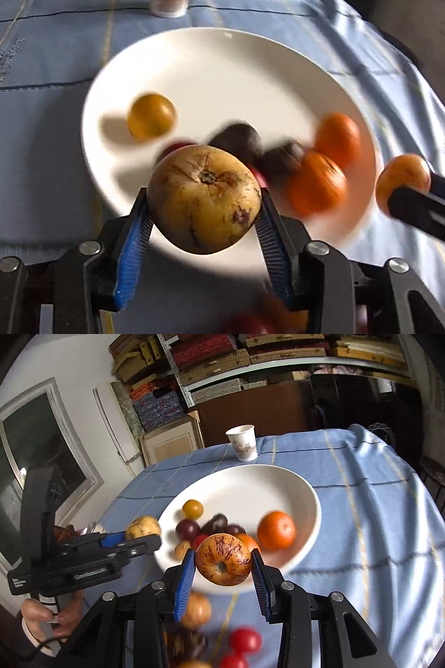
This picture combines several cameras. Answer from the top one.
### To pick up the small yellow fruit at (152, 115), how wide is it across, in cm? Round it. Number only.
4

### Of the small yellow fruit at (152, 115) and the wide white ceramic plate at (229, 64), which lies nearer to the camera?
small yellow fruit

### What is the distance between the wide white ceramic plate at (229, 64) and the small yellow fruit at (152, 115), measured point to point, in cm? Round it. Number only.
13

